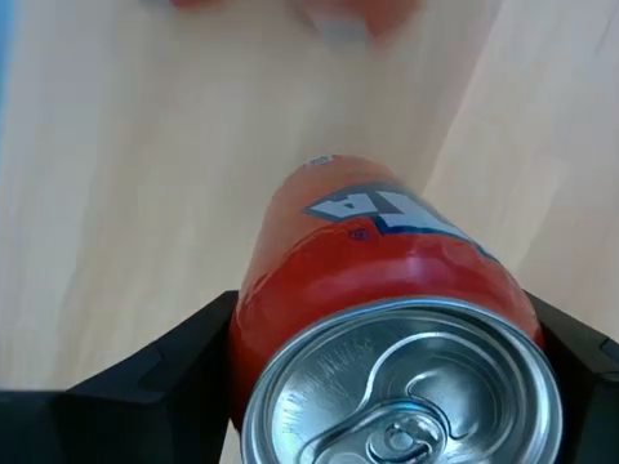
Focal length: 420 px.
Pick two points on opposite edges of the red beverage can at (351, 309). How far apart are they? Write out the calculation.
Physical span ≈ 5.3 cm
Edge pixels: (236, 310), (531, 308)
Span in pixels = √((531 − 236)² + (310 − 308)²) = 295 px
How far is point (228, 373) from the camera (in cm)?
8.0
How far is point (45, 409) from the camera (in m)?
0.035
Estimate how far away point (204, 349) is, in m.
0.072
